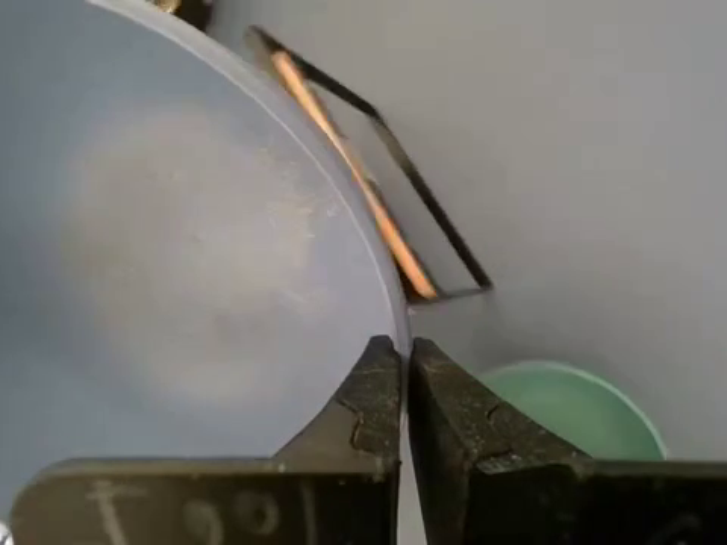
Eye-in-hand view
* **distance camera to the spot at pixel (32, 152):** 14cm
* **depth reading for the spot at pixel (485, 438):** 6cm
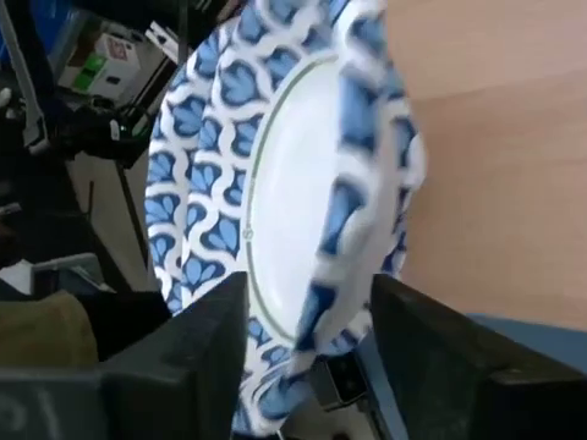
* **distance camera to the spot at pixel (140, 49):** 234cm
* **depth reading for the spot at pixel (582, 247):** 17cm
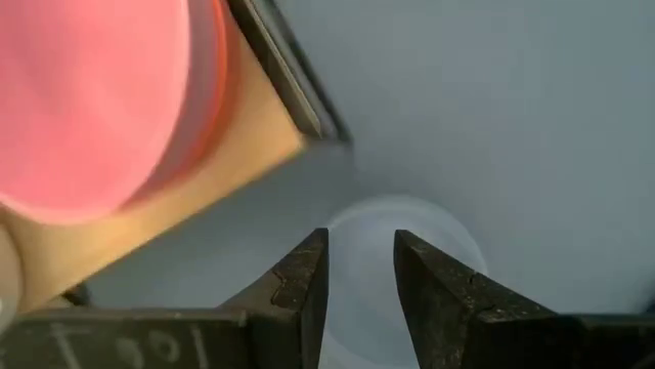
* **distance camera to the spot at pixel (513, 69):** 33cm
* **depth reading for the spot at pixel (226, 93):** 22cm
